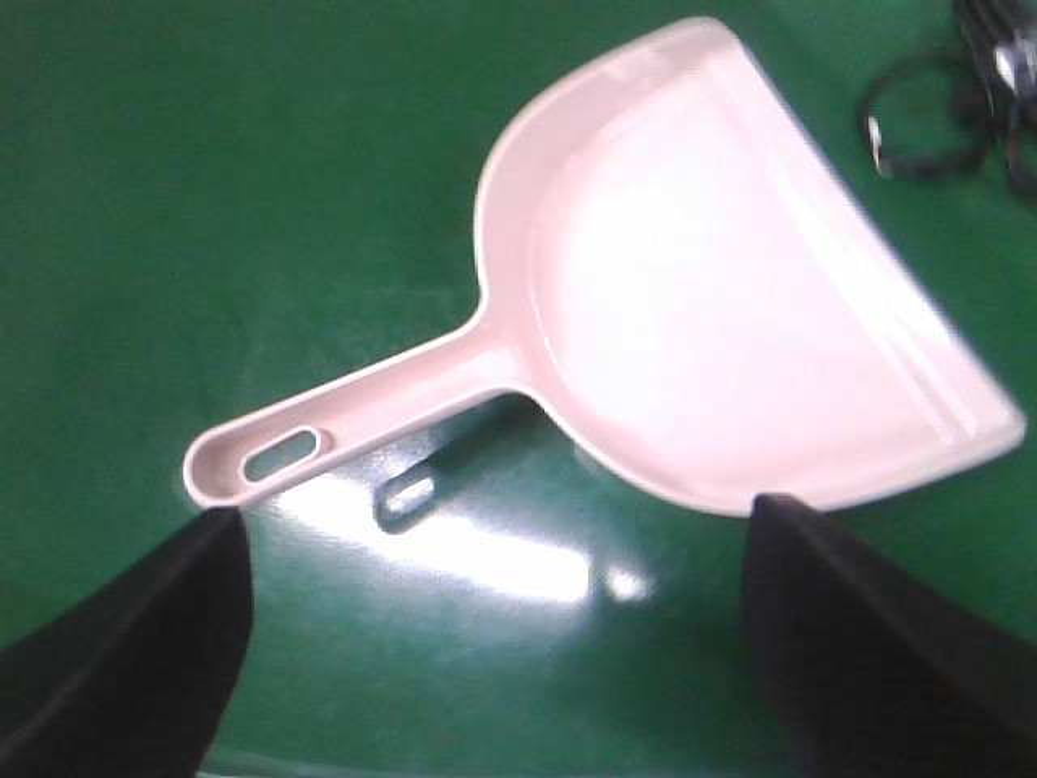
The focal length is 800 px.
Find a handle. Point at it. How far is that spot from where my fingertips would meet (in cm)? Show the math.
Where the fingertips would meet: at (496, 554), depth ≈ 12.0 cm
Handle: at (341, 420), depth ≈ 29.6 cm
Forward = object depth − fingertip depth = 29.6 − 12.0 = 17.6 cm
Right of the fingertips ≈ -5.7 cm
Down from the fingertips ≈ -0.5 cm
Straight-line distance = √(forward² + right² + down²) = √(17.6² + (-5.7)² + (-0.5)²) = 18.5 cm
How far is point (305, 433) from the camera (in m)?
0.30
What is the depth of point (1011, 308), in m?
0.33
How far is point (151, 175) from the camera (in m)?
0.45
